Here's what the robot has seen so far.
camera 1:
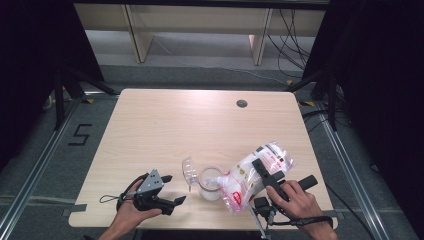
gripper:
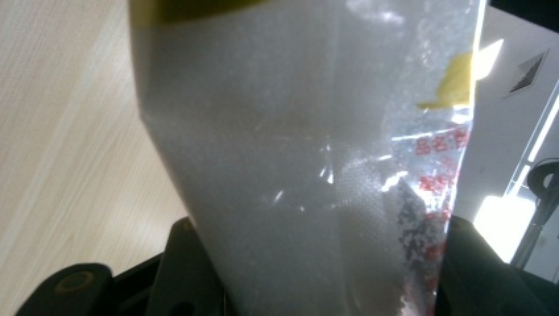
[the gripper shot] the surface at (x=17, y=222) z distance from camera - 20.0 cm
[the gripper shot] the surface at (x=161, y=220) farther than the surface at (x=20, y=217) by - 23.1 cm
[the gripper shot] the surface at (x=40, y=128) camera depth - 18.4 cm
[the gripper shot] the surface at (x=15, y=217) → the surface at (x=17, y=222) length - 0.5 cm
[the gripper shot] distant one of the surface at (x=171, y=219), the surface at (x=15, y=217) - The surface at (x=171, y=219)
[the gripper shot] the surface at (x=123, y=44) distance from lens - 21.5 cm
